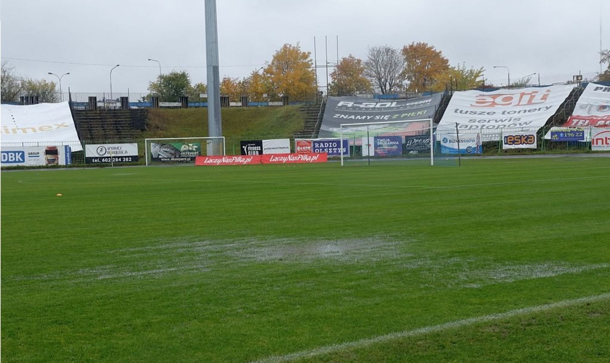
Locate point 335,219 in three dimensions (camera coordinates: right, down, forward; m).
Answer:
(0.52, 0.65, 11.66)

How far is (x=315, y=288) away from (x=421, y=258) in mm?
1865

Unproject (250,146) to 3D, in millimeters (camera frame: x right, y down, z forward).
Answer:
(-4280, -2747, 52656)

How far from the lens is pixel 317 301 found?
5.63 m

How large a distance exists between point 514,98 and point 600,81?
11949 millimetres

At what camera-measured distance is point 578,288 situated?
19.1 feet

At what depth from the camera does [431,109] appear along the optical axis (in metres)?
63.9

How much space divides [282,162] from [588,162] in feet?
71.3

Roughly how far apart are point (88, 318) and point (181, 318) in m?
0.75

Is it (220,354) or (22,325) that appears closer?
(220,354)

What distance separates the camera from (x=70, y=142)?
179ft

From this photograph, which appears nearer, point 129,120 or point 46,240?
point 46,240

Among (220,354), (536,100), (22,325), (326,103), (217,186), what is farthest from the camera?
(326,103)

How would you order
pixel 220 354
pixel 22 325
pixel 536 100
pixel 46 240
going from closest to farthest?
pixel 220 354
pixel 22 325
pixel 46 240
pixel 536 100

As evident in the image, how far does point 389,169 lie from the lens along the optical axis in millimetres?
32219

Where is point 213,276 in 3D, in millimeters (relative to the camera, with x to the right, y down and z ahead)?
(-920, 963, 6836)

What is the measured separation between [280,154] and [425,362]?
44507 millimetres

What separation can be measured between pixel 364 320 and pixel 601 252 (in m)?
3.87

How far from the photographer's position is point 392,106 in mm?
68062

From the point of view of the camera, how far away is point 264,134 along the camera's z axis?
6881 centimetres

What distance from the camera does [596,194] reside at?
14477 mm

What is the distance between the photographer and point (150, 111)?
7288cm

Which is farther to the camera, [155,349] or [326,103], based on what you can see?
[326,103]
